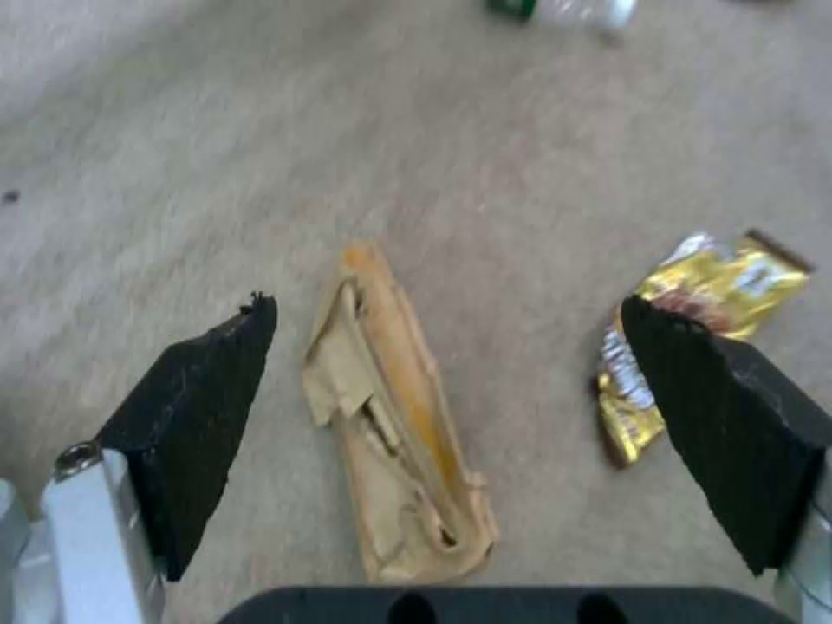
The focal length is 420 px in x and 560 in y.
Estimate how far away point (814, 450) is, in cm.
6.9
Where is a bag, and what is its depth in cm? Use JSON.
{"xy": [399, 416], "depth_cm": 26.1}
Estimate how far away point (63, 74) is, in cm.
41.7
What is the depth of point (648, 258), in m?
0.372
